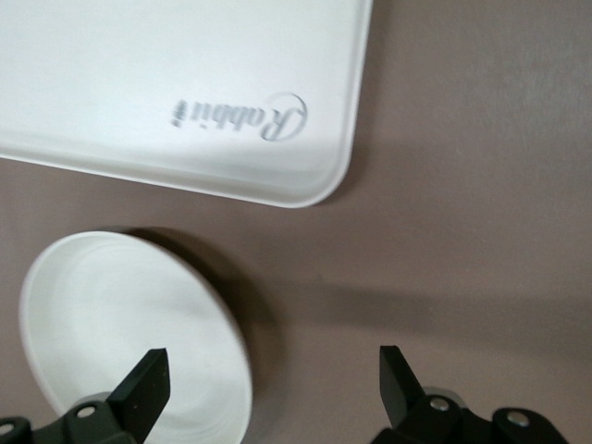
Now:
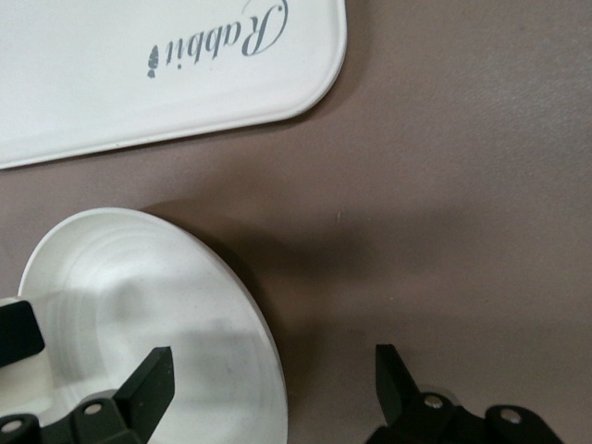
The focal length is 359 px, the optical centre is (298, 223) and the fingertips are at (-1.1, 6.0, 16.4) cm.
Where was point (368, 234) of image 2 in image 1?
[344, 296]
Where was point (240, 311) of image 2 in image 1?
[224, 328]
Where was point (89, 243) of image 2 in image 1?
[92, 249]
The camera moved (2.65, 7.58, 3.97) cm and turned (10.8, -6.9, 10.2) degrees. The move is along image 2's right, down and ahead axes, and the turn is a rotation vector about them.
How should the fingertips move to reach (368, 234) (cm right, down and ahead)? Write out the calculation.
Same point in image 1: (344, 296)
Lens distortion: small
Corrected for the turn = (344, 296) rotated by (-10.8, 6.9, -10.2) degrees = (412, 358)
Shift in y = 358 - 234 = 124 px
Pixels from centre = 358 - 223 = 135 px
Depth = (focal length · move down - pixels from centre · move ahead) / shift = (359 · 7.58 - 135 · 3.97) / 124 = (2721.22 - 535.95) / 124 = 2185.27 / 124 = 17.6 cm
Right of the camera = (x - centre x) · depth / focal length = (368 - 298) · 17.6 / 359 = 3.4 cm
Down from the camera = (y - centre y) · depth / focal length = (234 - 223) · 17.6 / 359 = 0.5 cm
Offset = (right, down, depth) - fingertips = (3.4, 0.5, 17.6) - (-1.1, 6.0, 16.4) = (4.5, -5.5, 1.2) cm
Between the fingers? no
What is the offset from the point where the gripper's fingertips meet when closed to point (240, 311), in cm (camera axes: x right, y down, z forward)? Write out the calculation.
Same point in image 1: (224, 328)
Lens distortion: small
Corrected for the turn = (224, 328) rotated by (-10.8, 6.9, -10.2) degrees = (291, 413)
Shift in y = 413 - 311 = 102 px
Pixels from centre = 413 - 223 = 190 px
Depth = (focal length · move down - pixels from centre · move ahead) / shift = (359 · 7.58 - 190 · 3.97) / 102 = (2721.22 - 754.3) / 102 = 1966.92 / 102 = 19.3 cm
Right of the camera = (x - centre x) · depth / focal length = (240 - 298) · 19.3 / 359 = -3.1 cm
Down from the camera = (y - centre y) · depth / focal length = (311 - 223) · 19.3 / 359 = 4.7 cm
Offset = (right, down, depth) - fingertips = (-3.1, 4.7, 19.3) - (-1.1, 6.0, 16.4) = (-2.0, -1.3, 2.9) cm
Between the fingers? no
